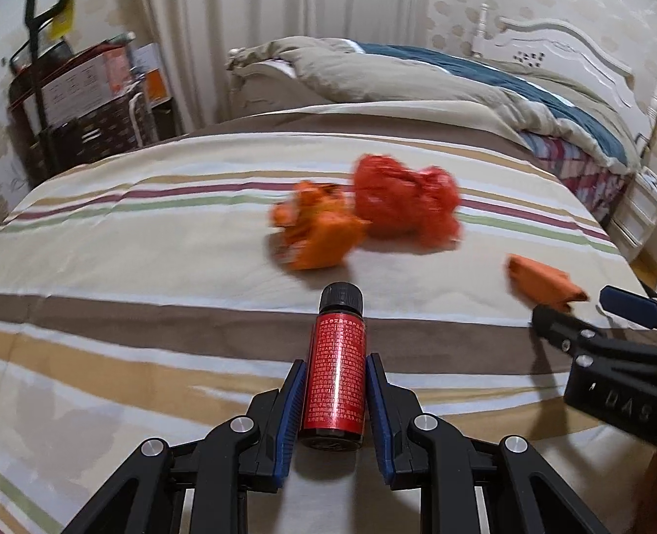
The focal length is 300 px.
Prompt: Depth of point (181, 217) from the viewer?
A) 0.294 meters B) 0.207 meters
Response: B)

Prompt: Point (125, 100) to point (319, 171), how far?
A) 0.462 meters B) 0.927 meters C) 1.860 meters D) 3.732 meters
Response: B)

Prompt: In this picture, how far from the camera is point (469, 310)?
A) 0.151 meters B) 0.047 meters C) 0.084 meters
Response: A)

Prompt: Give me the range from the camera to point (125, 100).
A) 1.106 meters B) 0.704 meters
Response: B)

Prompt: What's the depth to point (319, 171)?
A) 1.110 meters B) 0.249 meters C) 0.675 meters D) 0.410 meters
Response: B)

